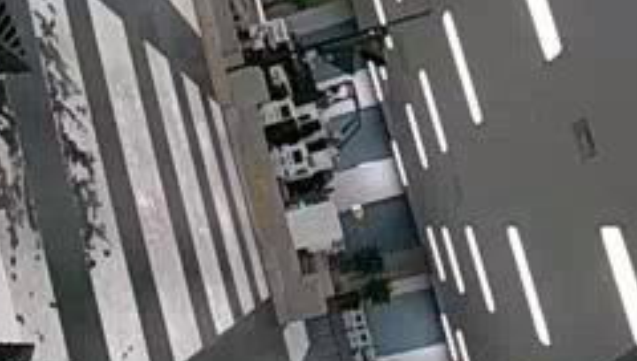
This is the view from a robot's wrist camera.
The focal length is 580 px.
**Question:** What depth does the camera see the point at (290, 144) at? Answer in meters.
**Answer:** In camera coordinates, the point at (290, 144) has a depth of 9.38 metres.

**Question:** distance camera the point at (380, 38)
Answer in meters.
**Answer:** The point at (380, 38) appears at a camera distance of 6.81 metres.

**Question:** distance camera the point at (176, 86)
Answer in meters.
**Answer:** Along the camera's viewing axis, the point at (176, 86) is 4.72 metres out.

**Question:** Distance of the point at (221, 325) from the lens? Answer in meters.
**Answer:** The distance from the camera to the point at (221, 325) is 4.11 metres.

**Question:** Estimate the distance from the camera to the point at (439, 306). Answer in meters.
**Answer:** In this image, the depth of the point at (439, 306) is roughly 14.77 metres.

**Question:** Of the point at (41, 226) and the point at (481, 57), which has the smaller depth?
**Answer:** For the point at (41, 226) versus the point at (481, 57), closer to the camera is the point at (41, 226).

**Question:** What distance separates the point at (481, 57) from the point at (290, 144)? Answer in meters.
**Answer:** The distance from the point at (481, 57) to the point at (290, 144) is 4.12 metres.

